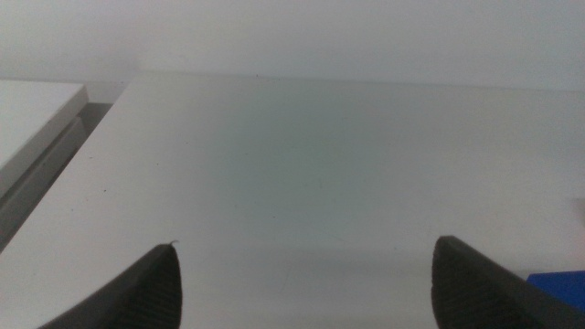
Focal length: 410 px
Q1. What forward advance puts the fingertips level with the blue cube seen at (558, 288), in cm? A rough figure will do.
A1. approx. 11 centimeters

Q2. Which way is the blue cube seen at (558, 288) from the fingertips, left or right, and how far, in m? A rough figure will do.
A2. right: 0.16 meters

